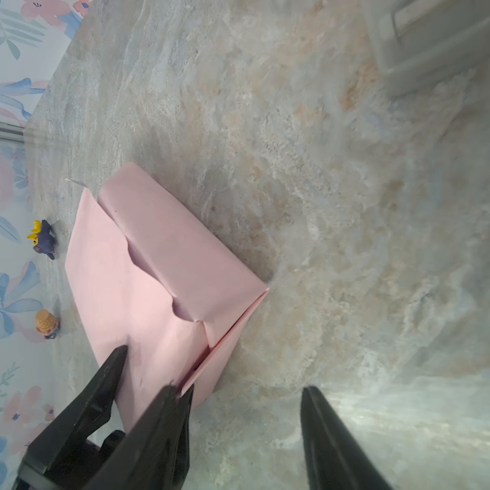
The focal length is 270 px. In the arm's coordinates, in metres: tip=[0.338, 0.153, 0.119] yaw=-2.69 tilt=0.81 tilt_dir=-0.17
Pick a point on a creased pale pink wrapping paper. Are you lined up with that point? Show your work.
Creased pale pink wrapping paper: pixel (184, 269)
Spot straight below the gripper: (354, 325)
Error right in the image: about -0.090 m
Error up in the image: about 0.032 m
Image right, in the arm's axes = (cos(yaw), sin(yaw)) = (cos(-2.69), sin(-2.69)) = (-0.900, -0.436)
Image up, in the arm's axes = (-sin(yaw), cos(yaw)) = (0.436, -0.900)
Move = error right * image right + error up * image up = -0.090 * (-0.900, -0.436) + 0.032 * (0.436, -0.900) = (0.095, 0.010) m
New position = tip + move = (0.338, 0.153) + (0.095, 0.010) = (0.433, 0.163) m
Distance to move = sqrt(0.095^2 + 0.010^2) = 0.096 m
Lined up (within 0.02 m)? 0.096 >= 0.02, so no
